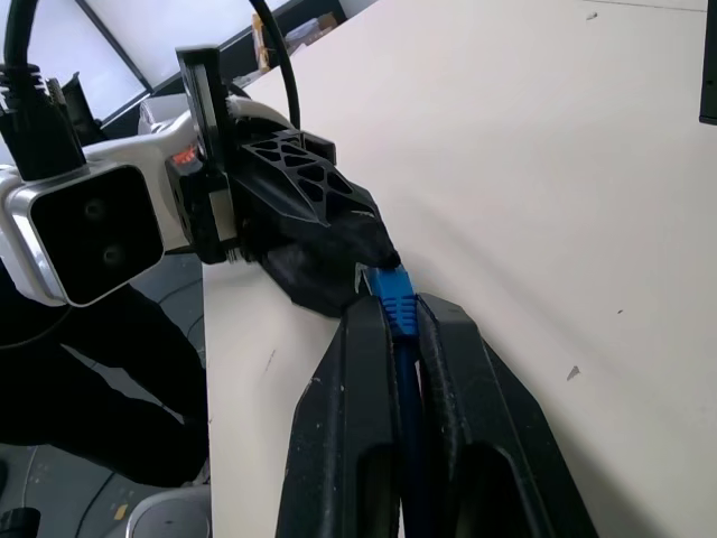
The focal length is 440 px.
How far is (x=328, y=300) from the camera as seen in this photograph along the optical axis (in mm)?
123

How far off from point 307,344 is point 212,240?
99 millimetres

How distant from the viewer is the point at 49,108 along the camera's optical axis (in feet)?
0.459

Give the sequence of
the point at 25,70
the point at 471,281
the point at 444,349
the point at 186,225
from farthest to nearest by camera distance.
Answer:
1. the point at 471,281
2. the point at 186,225
3. the point at 25,70
4. the point at 444,349

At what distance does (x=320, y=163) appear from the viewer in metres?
0.133

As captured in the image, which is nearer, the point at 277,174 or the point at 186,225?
the point at 277,174

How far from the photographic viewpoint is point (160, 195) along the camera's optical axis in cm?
18.6

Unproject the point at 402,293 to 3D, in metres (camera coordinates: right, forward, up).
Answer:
(0.011, 0.097, -0.005)

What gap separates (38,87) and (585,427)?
212 mm

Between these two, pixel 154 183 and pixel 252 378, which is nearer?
pixel 154 183

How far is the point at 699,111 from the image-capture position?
226 mm

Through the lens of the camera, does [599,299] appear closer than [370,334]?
No

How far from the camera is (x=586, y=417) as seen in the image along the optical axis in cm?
15.5

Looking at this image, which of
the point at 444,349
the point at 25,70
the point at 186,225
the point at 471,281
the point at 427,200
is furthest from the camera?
the point at 427,200

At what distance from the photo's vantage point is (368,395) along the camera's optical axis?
0.064 meters

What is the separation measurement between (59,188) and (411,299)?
118mm

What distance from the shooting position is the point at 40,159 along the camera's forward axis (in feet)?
0.468

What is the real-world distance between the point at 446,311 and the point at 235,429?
7.23 inches

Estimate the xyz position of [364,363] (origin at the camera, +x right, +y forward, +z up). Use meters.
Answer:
(0.002, 0.070, -0.015)

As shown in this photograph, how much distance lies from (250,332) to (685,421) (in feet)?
0.717

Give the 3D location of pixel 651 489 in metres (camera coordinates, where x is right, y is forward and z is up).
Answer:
(0.091, 0.134, -0.067)

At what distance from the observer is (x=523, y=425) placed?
62mm

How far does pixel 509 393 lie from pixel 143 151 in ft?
0.560
